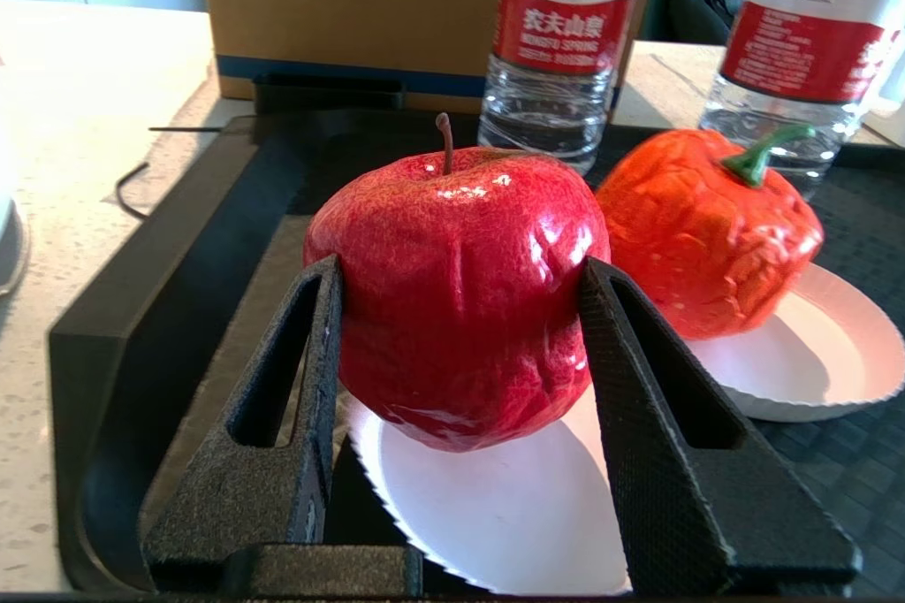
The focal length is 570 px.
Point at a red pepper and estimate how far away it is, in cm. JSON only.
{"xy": [713, 224], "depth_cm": 17.9}
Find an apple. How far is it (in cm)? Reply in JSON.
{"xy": [461, 231], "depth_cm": 9.8}
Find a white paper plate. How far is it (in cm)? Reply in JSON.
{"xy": [819, 365], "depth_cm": 20.8}
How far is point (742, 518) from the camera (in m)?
0.061
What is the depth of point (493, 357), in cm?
10.1
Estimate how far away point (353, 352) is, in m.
0.111
